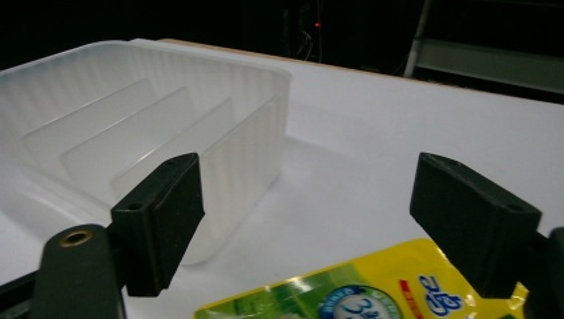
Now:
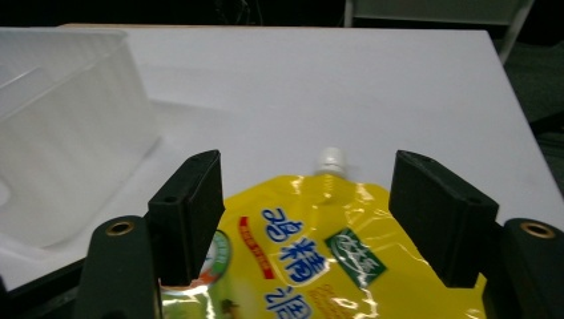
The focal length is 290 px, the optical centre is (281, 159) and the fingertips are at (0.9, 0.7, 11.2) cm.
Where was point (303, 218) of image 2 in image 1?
[459, 293]
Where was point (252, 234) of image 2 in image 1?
[416, 303]
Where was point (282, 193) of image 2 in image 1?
[430, 259]
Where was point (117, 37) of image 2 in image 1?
[279, 76]
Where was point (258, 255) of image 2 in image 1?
out of view
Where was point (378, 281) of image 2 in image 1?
out of view
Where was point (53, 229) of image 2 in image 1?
[194, 249]
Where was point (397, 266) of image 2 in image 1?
out of view
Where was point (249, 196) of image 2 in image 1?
[397, 255]
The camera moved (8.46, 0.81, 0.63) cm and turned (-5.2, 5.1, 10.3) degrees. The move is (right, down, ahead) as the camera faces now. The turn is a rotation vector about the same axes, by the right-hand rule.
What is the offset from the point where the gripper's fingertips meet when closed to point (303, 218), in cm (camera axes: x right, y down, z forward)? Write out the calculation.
Same point in image 1: (459, 293)
Lens distortion: small
Without the rotation = (459, 293) rotated by (5.2, -5.1, -10.3) degrees = (437, 228)
Shift in x = 437 - 303 = 134 px
Pixels from centre = 437 - 281 = 156 px
Depth = (focal length * move right - pixels from centre * move ahead) / shift = (290 * 8.46 - 156 * 0.63) / 134 = (2453.4 - 98.28) / 134 = 2355.12 / 134 = 17.6 cm
Right of the camera = (x - centre x) * depth / focal length = (303 - 281) * 17.6 / 290 = 1.3 cm
Down from the camera = (y - centre y) * depth / focal length = (218 - 159) * 17.6 / 290 = 3.6 cm
Offset = (right, down, depth) - fingertips = (1.3, 3.6, 17.6) - (0.9, 0.7, 11.2) = (0.4, 2.9, 6.4) cm
If I closed now, would that point be between the fingertips? no
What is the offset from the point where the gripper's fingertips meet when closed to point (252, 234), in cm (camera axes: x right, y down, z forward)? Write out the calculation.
Same point in image 1: (416, 303)
Lens distortion: small
Without the rotation = (416, 303) rotated by (5.2, -5.1, -10.3) degrees = (401, 245)
Shift in x = 401 - 252 = 149 px
Pixels from centre = 401 - 281 = 120 px
Depth = (focal length * move right - pixels from centre * move ahead) / shift = (290 * 8.46 - 120 * 0.63) / 149 = (2453.4 - 75.6) / 149 = 2377.8 / 149 = 16.0 cm
Right of the camera = (x - centre x) * depth / focal length = (252 - 281) * 16.0 / 290 = -1.6 cm
Down from the camera = (y - centre y) * depth / focal length = (234 - 159) * 16.0 / 290 = 4.1 cm
Offset = (right, down, depth) - fingertips = (-1.6, 4.1, 16.0) - (0.9, 0.7, 11.2) = (-2.5, 3.4, 4.8) cm
If I closed now, would that point be between the fingertips? no
